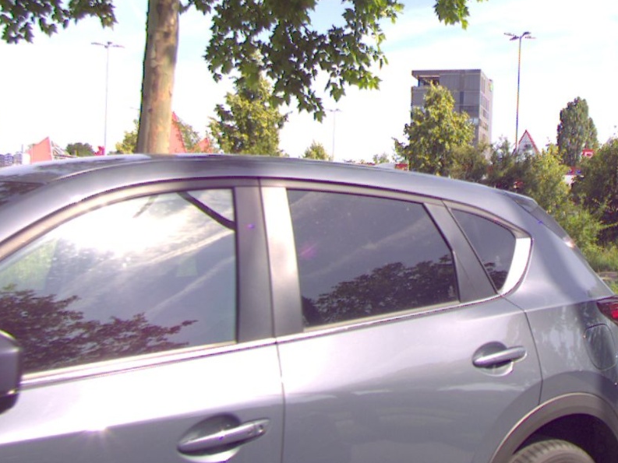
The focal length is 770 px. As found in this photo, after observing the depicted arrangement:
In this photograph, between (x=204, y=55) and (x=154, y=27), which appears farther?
(x=204, y=55)

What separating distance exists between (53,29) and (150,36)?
151 inches

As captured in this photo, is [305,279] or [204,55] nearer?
[305,279]

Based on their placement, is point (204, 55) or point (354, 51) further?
point (204, 55)

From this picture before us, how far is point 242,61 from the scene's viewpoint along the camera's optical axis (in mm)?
9393

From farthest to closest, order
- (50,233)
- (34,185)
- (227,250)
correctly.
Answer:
(227,250) > (34,185) > (50,233)

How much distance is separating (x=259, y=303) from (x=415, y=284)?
99cm

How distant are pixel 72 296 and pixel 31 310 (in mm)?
177

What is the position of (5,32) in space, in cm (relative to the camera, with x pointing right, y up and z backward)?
(-340, 218, -919)

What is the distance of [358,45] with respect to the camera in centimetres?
798

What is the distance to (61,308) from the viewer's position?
3162 mm

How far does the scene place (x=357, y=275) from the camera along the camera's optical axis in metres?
3.34

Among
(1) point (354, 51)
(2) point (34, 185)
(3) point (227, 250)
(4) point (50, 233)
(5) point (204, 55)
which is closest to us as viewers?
(4) point (50, 233)

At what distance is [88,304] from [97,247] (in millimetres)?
1242

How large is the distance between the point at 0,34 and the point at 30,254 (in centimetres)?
821

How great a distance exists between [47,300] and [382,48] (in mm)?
5408

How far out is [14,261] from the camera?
176cm

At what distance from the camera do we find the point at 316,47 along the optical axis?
855 cm

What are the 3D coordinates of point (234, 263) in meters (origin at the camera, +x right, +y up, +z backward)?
(-0.23, -0.10, -2.44)

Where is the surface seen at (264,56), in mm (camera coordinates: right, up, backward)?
(-473, 1861, -8604)

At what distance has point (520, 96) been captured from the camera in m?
47.8

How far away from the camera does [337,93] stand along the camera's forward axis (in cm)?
885

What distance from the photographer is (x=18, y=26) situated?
922 cm
